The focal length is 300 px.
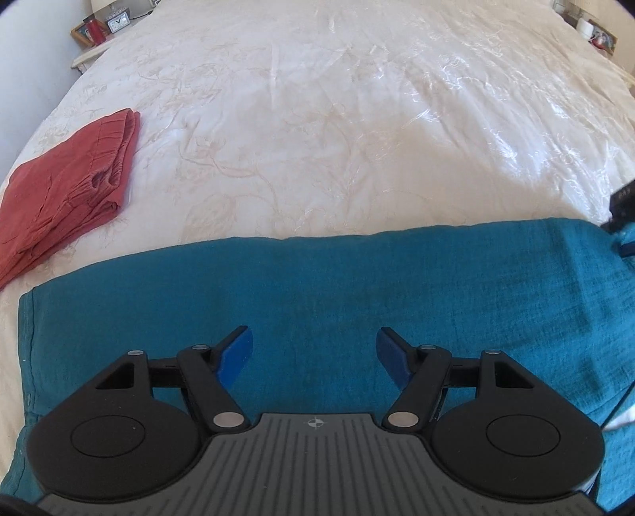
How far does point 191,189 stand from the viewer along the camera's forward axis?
271mm

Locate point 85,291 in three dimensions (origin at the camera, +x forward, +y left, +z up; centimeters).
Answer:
(21.8, 22.1, -2.3)

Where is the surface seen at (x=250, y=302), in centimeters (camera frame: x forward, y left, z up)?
(20.4, 4.6, -2.5)

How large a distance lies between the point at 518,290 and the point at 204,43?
0.627m

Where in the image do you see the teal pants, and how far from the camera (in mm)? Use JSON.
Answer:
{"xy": [337, 290], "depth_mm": 209}

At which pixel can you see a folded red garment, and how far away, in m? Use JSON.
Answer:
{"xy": [68, 191], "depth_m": 0.261}

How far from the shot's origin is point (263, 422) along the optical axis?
61 millimetres

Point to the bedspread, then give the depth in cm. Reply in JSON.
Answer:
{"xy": [337, 119], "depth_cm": 29.4}

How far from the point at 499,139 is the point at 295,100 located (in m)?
0.251

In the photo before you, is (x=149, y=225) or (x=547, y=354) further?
(x=149, y=225)

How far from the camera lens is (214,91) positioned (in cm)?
34.1

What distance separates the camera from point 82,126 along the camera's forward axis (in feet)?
1.131

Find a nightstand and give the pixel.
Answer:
(88, 57)

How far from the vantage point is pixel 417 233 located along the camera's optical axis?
0.224m

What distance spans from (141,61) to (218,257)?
547 mm

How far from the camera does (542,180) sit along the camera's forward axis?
0.250 meters

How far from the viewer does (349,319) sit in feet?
0.654

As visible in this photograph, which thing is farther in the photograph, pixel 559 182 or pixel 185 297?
pixel 559 182

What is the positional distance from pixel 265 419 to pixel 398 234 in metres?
0.191

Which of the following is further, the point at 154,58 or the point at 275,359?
the point at 154,58

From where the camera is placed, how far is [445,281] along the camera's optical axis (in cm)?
20.7
